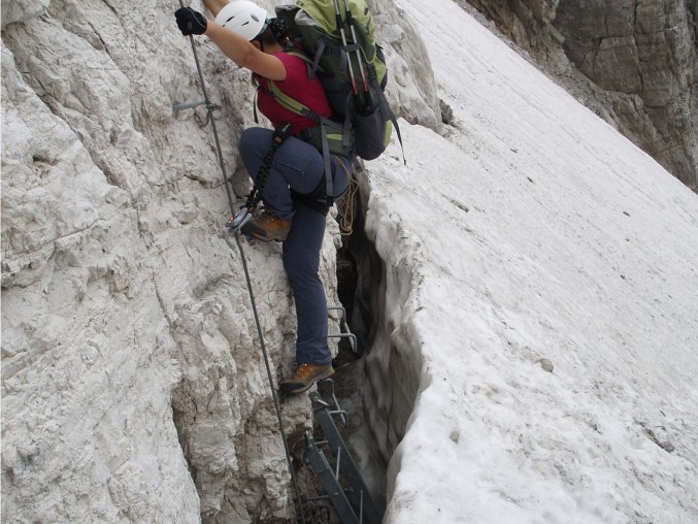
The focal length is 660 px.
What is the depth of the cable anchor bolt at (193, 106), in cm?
402.7
